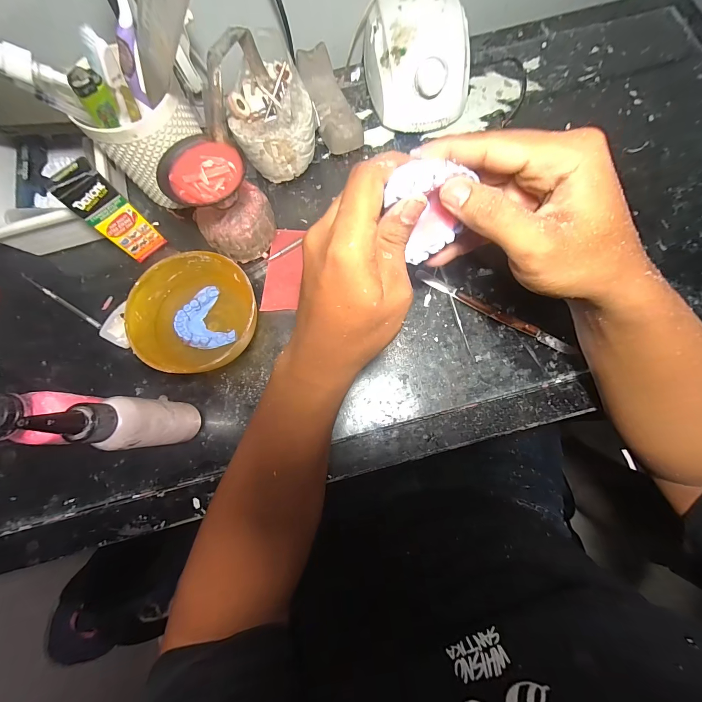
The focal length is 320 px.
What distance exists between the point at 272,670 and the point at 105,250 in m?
0.43

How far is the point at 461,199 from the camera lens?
18.7 cm

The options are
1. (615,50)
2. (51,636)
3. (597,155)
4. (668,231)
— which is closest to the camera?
(597,155)

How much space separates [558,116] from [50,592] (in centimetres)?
127.3

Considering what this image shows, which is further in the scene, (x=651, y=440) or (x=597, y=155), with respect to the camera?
(x=651, y=440)

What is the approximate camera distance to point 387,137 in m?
0.39

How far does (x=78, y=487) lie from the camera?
305 millimetres

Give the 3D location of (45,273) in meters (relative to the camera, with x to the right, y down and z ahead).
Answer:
(-0.344, -0.087, 0.360)

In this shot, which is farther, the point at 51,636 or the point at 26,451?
the point at 51,636

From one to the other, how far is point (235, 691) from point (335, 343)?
233 mm

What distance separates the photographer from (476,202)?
18.3 cm

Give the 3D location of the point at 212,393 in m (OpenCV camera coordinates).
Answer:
(-0.140, 0.043, 0.324)

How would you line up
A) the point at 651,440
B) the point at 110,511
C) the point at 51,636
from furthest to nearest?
the point at 51,636 > the point at 110,511 > the point at 651,440

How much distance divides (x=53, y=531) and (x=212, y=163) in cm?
36.7

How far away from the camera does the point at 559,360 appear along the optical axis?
319 mm

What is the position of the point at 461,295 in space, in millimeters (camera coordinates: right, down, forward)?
(113, -57, 329)

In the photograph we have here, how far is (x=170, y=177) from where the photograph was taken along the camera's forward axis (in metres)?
0.26

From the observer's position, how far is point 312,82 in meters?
0.39

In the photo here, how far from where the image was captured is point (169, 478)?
307 millimetres

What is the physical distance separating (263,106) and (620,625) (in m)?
0.53

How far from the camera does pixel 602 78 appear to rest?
395 mm

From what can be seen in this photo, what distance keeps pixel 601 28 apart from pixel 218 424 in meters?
0.67
